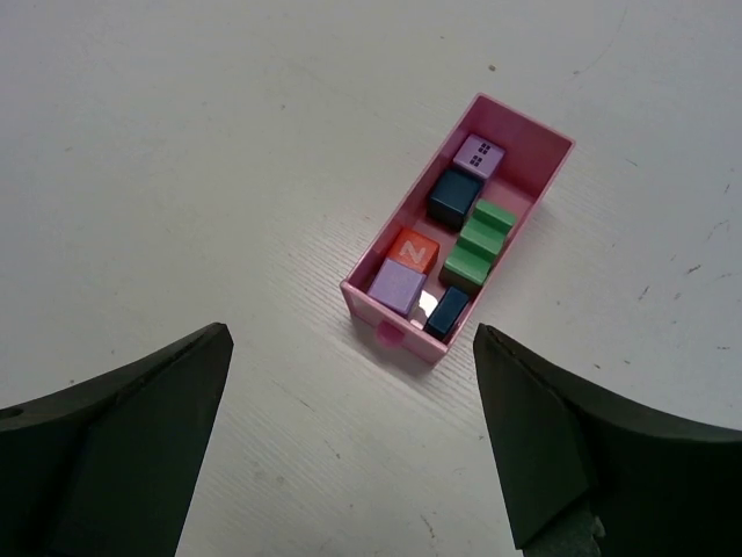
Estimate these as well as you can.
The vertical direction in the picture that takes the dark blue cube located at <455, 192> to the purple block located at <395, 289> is down.
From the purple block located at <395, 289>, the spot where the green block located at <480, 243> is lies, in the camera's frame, 2.4 inches to the right, 1.3 inches up and 0.9 inches forward.
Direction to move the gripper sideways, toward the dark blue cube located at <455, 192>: right.
